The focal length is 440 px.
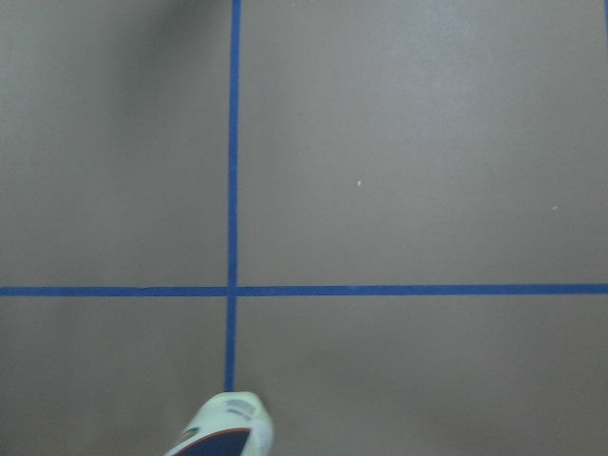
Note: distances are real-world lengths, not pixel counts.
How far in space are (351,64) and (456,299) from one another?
0.882 ft

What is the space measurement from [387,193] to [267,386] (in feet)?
0.751

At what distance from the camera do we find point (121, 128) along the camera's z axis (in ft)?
1.580

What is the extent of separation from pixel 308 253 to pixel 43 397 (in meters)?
0.314

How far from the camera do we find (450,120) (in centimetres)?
45.5

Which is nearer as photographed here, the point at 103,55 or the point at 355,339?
the point at 355,339

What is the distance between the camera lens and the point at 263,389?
43.7 cm

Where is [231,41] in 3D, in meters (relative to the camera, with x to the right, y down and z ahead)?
(-0.081, -0.205, 0.484)

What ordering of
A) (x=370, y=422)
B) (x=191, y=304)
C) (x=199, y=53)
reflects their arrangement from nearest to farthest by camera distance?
(x=370, y=422), (x=191, y=304), (x=199, y=53)

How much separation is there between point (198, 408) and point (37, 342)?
186mm

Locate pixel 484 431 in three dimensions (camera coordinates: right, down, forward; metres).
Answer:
(0.171, 0.196, 0.416)

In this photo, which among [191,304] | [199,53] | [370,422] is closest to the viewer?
[370,422]

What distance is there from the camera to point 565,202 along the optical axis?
43.6 centimetres

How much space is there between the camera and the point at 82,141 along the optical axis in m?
0.483

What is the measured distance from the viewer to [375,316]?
1.433ft

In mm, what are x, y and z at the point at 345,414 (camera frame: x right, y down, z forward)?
(40, 184, 428)

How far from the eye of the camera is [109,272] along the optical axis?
18.24 inches

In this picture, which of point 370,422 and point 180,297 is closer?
point 370,422

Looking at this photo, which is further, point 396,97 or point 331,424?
point 396,97

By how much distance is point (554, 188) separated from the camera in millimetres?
439

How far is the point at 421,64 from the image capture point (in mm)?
465

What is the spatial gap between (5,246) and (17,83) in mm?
187

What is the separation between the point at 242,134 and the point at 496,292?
0.305 m
